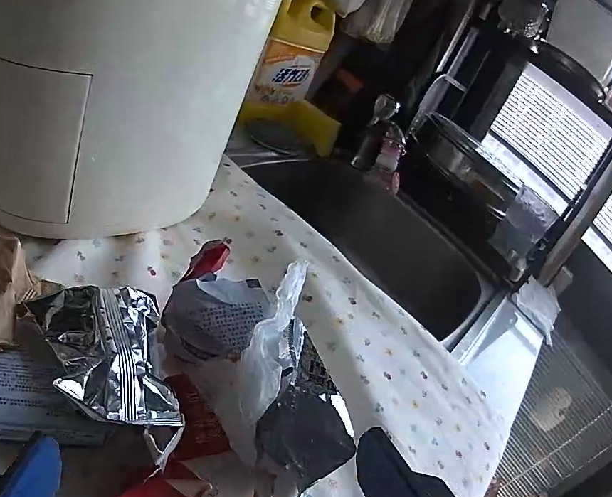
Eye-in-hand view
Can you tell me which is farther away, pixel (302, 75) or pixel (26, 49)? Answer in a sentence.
Pixel (302, 75) is further away.
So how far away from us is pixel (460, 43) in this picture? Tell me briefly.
Estimated at 720 millimetres.
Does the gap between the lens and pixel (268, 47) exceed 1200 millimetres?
No
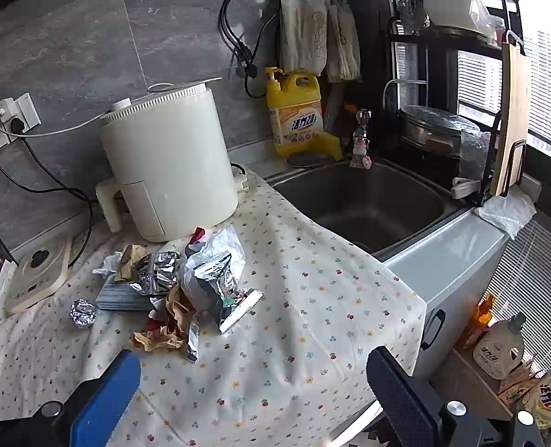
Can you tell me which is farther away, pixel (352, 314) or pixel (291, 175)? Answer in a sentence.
Pixel (291, 175) is further away.
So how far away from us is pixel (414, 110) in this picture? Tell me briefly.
Estimated at 624 millimetres.
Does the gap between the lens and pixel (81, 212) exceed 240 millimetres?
Yes
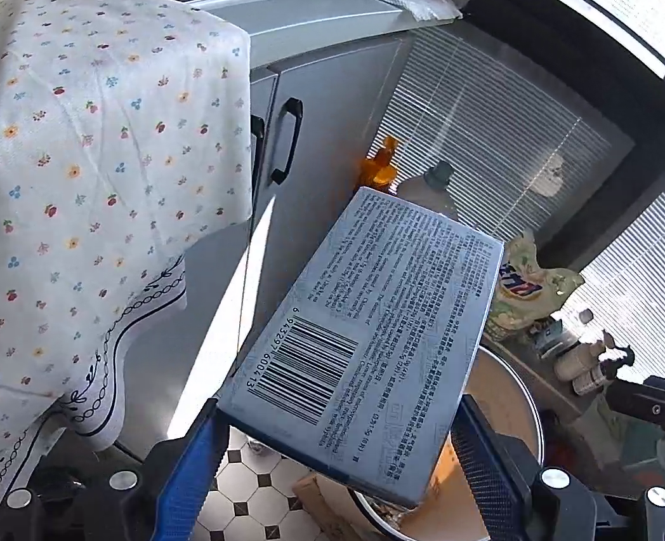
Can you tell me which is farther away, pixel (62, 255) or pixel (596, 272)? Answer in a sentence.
Pixel (596, 272) is further away.
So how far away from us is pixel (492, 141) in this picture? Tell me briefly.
Estimated at 719 millimetres.
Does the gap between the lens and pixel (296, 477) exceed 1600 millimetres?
No
